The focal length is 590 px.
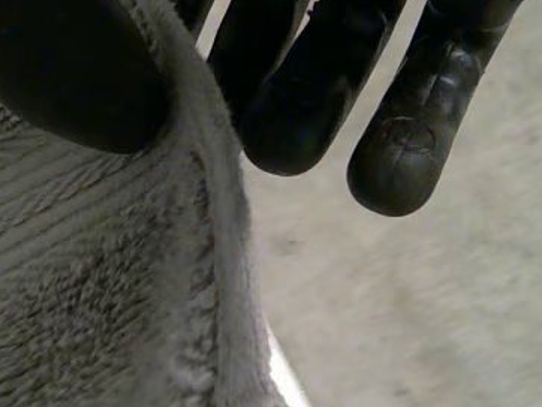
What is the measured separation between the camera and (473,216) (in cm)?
61.7

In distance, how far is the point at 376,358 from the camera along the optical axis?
0.661 m

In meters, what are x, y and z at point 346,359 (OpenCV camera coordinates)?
(0.084, 0.177, 0.676)

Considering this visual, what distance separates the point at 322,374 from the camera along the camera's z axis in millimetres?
687

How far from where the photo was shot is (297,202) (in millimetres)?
694

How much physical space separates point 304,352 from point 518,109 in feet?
1.135

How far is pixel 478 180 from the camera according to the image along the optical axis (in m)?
0.615

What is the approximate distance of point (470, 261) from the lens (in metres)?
0.620

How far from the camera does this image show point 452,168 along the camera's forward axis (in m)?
0.624

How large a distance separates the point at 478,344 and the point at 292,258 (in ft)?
0.709

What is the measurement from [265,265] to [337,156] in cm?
15.6

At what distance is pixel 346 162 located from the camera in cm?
67.0

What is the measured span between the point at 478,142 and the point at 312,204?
0.186 m

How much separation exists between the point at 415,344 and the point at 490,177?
19.1 cm

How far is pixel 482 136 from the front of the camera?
2.007 feet

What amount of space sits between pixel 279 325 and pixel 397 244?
172 mm

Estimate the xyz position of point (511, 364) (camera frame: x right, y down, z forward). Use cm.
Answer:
(23.7, 16.0, 60.8)

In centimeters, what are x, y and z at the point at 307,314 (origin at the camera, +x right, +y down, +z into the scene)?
(4.1, 13.0, 69.3)
